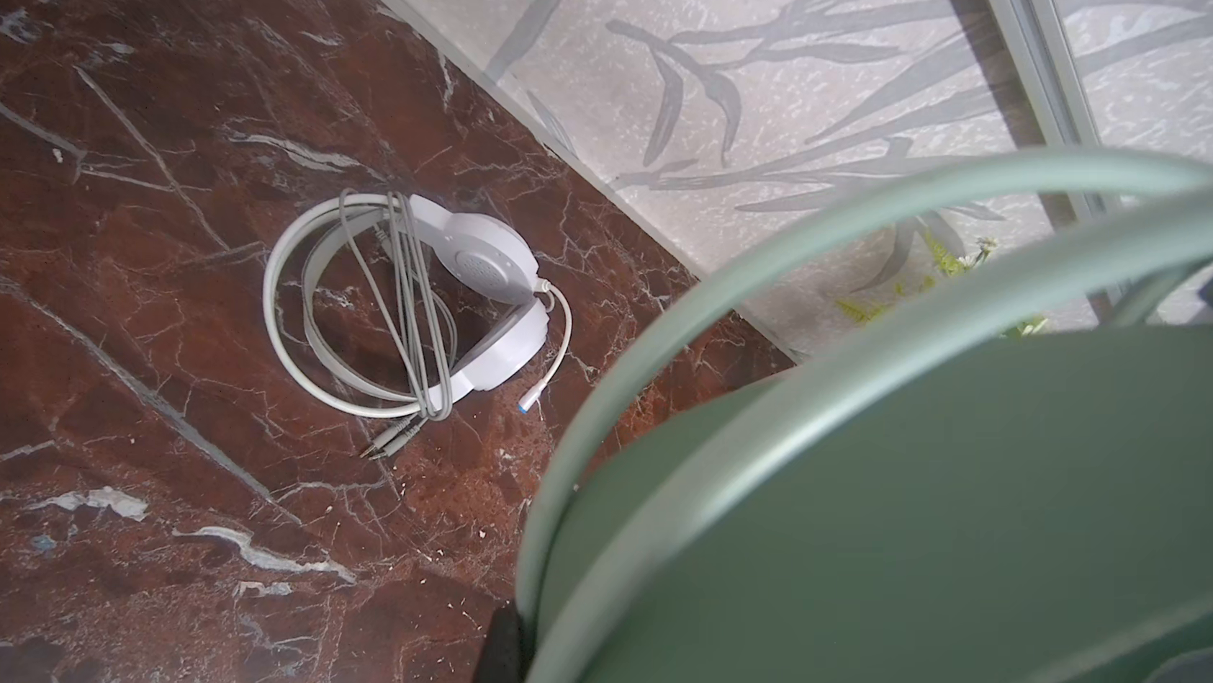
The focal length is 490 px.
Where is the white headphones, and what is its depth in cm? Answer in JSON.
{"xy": [482, 252], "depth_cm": 40.9}
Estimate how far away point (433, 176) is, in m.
0.482
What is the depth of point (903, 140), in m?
0.514
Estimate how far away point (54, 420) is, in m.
0.296
